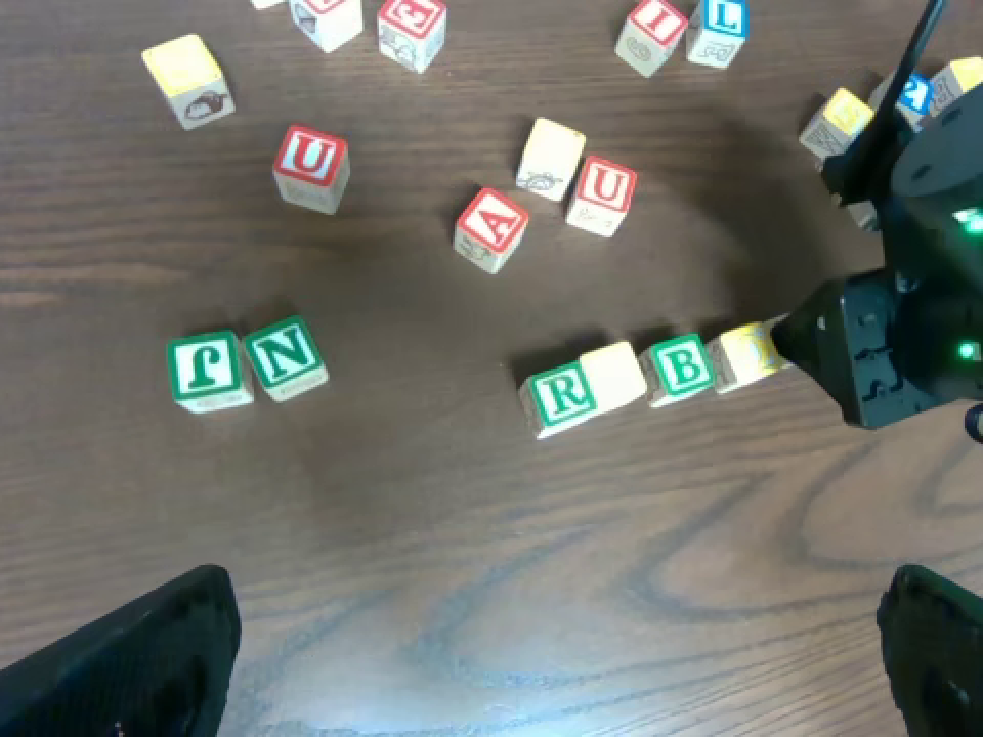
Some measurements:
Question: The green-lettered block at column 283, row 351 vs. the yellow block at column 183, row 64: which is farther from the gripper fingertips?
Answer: the yellow block

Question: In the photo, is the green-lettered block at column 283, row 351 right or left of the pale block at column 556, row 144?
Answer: left

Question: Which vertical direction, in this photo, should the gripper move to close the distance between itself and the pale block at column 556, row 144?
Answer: up

